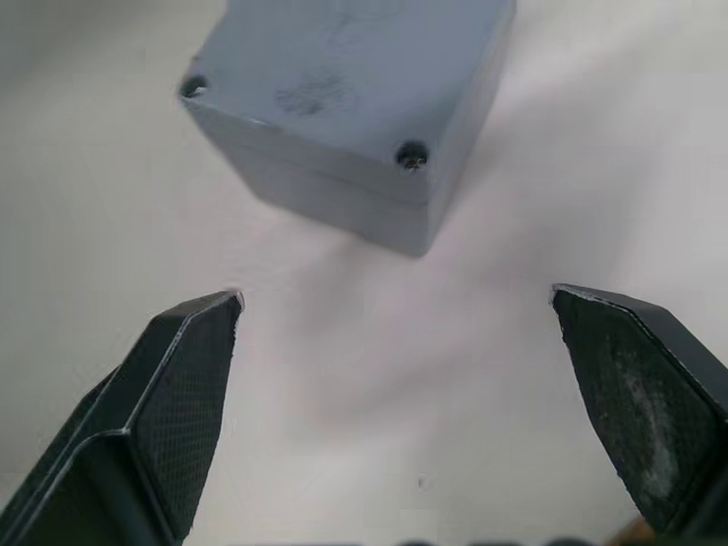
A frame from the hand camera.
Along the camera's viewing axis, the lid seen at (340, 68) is 4 in out.
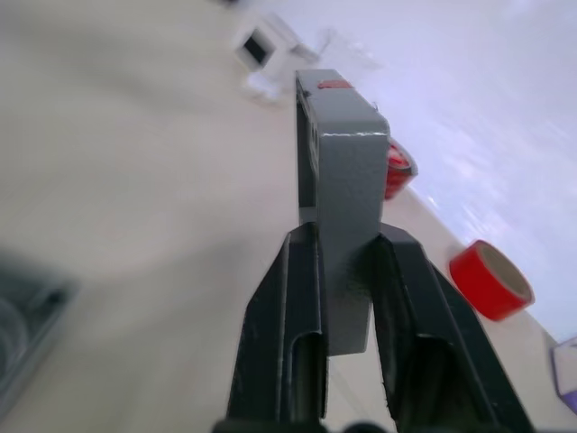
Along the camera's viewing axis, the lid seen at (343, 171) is 3 in out.
